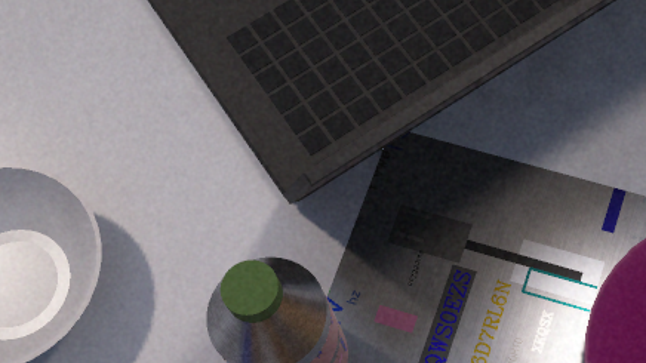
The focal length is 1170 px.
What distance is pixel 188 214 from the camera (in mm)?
792

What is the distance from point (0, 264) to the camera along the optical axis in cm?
79.3

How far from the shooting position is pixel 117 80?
2.767 ft

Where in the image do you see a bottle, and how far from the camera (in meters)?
[279,335], 0.621 meters

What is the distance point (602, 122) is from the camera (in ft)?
2.538

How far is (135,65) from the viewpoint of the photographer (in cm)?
84.6

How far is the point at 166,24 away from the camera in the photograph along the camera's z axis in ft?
2.767

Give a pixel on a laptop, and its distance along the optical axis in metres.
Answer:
(394, 0), 0.822 metres

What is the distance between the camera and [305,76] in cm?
80.7

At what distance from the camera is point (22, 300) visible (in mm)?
780
